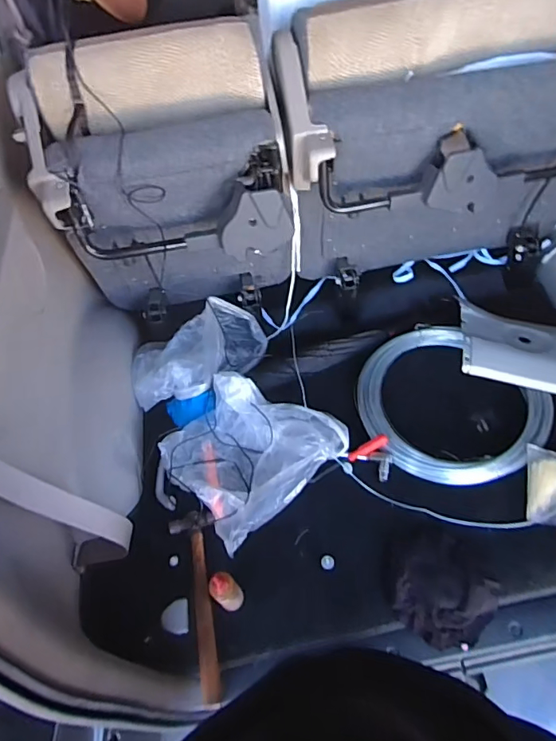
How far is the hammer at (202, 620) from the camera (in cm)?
93.9
